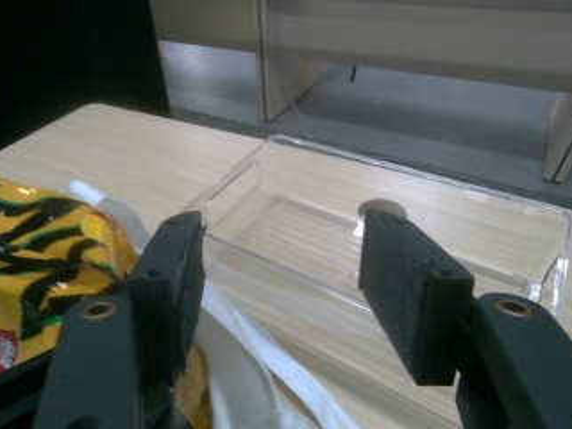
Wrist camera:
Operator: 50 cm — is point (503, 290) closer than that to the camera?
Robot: Yes.
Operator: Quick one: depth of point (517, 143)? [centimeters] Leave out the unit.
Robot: 171.7
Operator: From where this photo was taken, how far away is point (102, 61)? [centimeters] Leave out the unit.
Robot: 143.9
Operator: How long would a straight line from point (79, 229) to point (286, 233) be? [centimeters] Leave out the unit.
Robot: 27.2
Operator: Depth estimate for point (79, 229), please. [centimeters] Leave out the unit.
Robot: 14.3
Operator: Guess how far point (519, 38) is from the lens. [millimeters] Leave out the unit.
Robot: 1290
